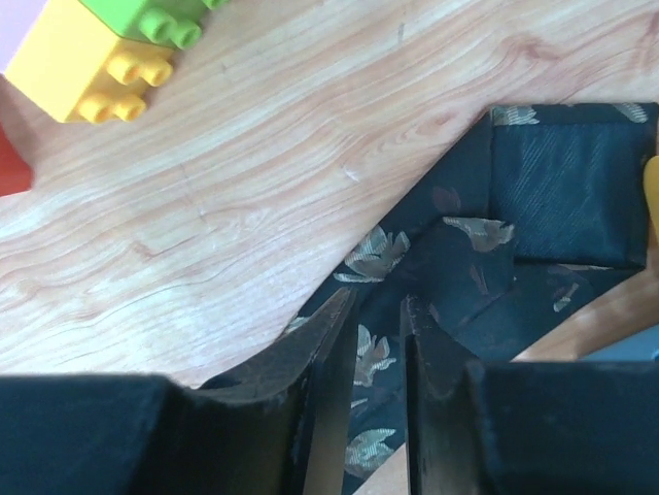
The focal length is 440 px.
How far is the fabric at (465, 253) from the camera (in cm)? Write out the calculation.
Real span ≈ 7.7 cm
Endpoints: (414, 186), (534, 342)
Apparent span = √((534 − 414)² + (342 − 186)²) = 197 px
Depth = focal length × real span / apparent span = 440 × 7.7 / 197 = 17.2 cm
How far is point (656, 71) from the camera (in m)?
0.148
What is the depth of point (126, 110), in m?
0.144
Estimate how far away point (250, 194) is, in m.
0.165
